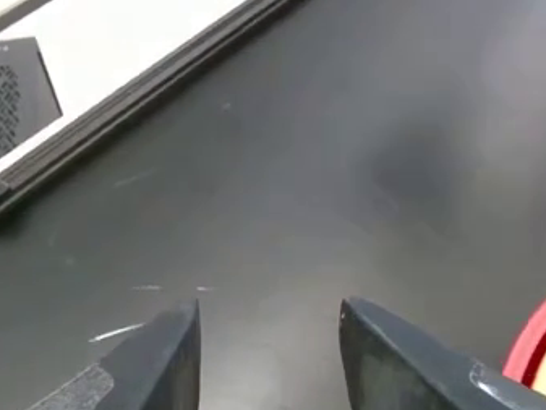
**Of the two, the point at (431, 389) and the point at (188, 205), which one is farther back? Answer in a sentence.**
That's the point at (188, 205).

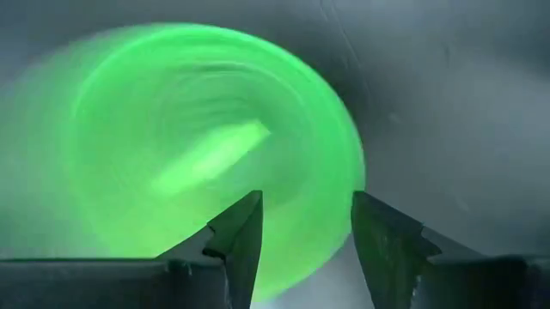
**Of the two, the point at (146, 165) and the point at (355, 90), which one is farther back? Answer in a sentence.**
That's the point at (146, 165).

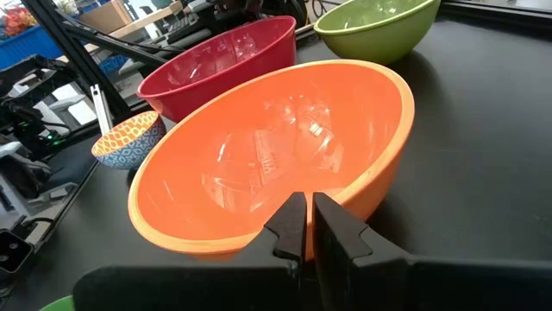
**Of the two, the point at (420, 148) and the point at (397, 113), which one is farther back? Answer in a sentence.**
That's the point at (420, 148).

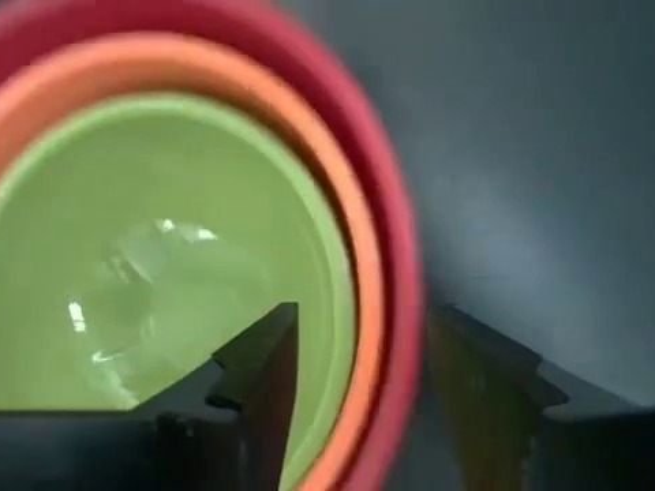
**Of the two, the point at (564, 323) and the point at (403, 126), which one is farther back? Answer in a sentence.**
That's the point at (403, 126).

